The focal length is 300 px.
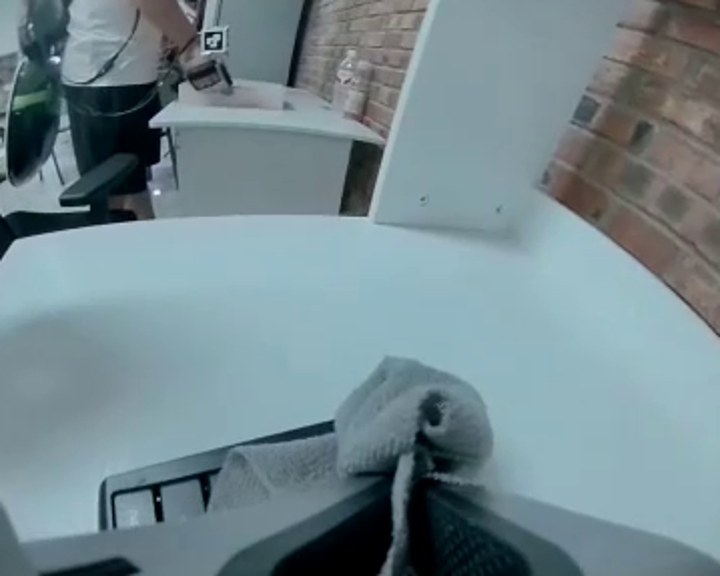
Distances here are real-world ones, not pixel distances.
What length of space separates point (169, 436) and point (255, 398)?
46 millimetres

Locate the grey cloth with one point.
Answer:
[416,412]

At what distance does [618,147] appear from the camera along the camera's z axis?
0.324 m

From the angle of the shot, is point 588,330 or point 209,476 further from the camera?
point 588,330

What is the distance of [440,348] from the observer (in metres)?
0.208

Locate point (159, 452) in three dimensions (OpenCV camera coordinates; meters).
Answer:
(-0.094, 0.070, 0.118)

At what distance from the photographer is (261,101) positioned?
3.074ft

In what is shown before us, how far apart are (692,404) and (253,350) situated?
41.3cm

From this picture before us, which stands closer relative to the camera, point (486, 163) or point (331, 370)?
point (331, 370)

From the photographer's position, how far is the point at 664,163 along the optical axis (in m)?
0.268

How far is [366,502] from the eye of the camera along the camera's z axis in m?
0.079

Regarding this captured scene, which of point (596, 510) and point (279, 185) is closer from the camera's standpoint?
point (596, 510)

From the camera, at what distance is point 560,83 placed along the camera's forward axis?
0.954ft

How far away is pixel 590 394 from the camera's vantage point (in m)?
0.198

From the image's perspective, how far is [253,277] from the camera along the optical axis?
0.229m

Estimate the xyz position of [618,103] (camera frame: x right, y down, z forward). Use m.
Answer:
(0.347, -0.280, 0.313)

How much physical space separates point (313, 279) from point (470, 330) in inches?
5.13

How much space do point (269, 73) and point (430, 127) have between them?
2.172m
